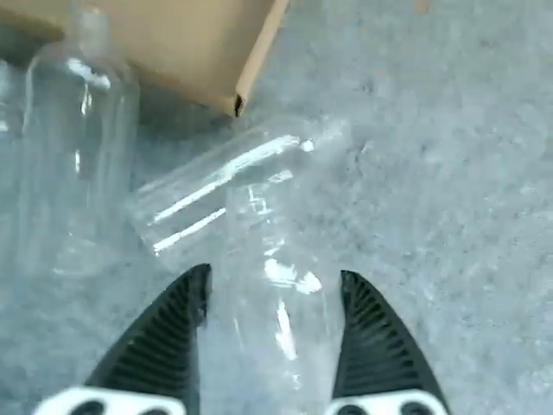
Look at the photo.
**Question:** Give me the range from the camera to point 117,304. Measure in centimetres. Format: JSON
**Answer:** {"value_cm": 19.6}

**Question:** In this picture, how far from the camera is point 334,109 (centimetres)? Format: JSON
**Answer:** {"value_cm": 21.6}

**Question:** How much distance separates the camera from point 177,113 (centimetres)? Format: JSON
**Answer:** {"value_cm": 20.4}

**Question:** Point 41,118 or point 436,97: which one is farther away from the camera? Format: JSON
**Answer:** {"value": "point 436,97"}

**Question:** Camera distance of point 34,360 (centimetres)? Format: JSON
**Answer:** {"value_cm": 18.9}

